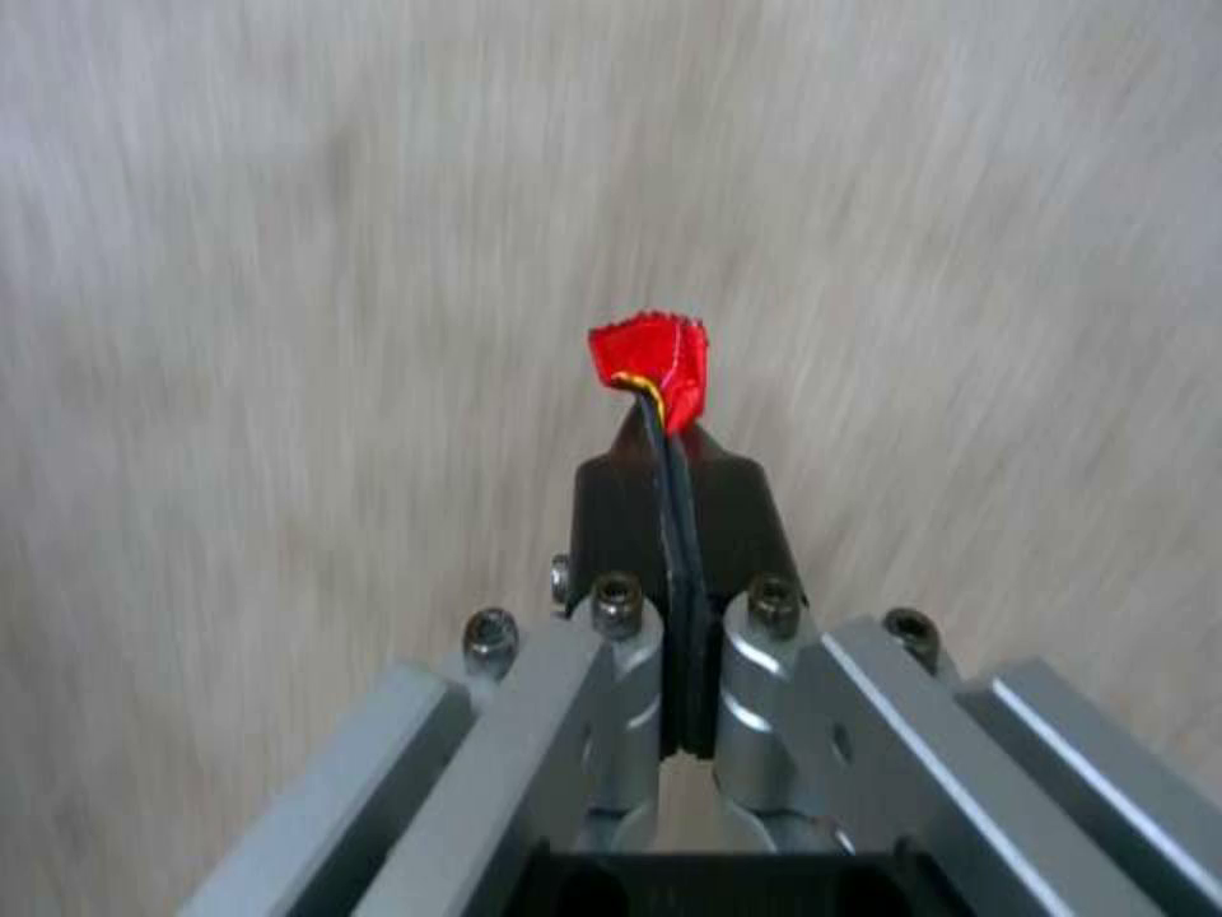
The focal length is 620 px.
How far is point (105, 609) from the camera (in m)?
0.149
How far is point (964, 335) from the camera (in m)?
0.180
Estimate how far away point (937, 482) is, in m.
0.165
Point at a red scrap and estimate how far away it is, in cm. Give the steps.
Pixel: (653, 361)
Endpoints: (596, 372), (707, 375)
Size in the image = √((707 − 596)² + (375 − 372)²) = 111 px
Actual size ≈ 2.4 cm
Distance = focal length × actual size ÷ size in the image = 620 × 2.4 ÷ 111 = 13.4 cm
